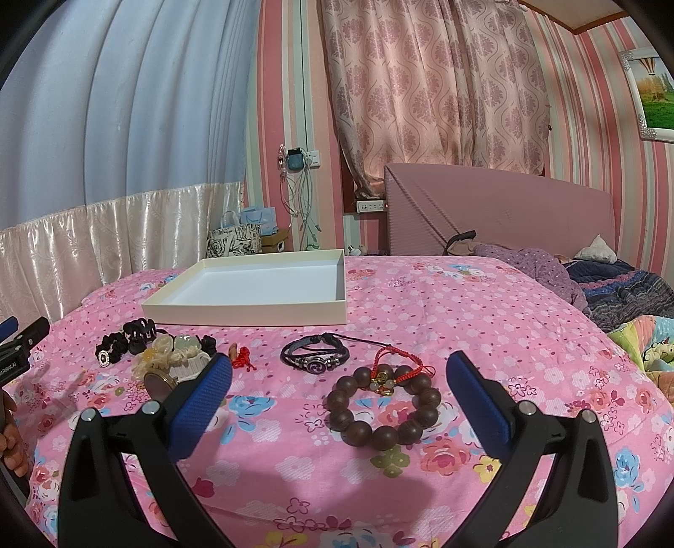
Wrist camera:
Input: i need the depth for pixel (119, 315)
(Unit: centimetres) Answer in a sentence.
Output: From the viewpoint of this photo, pixel (119, 315) is 35.4 cm away.
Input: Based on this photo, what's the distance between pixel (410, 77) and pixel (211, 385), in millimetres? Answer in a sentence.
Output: From pixel (410, 77) to pixel (211, 385) it is 1551 mm.
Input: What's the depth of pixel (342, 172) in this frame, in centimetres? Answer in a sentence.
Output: The camera is separated from pixel (342, 172) by 131.9 cm.
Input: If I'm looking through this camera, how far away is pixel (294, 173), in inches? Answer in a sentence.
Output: From where the picture was taken, pixel (294, 173) is about 52.3 in away.
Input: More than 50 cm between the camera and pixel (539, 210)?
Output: Yes.
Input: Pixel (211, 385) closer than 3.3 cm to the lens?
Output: No.
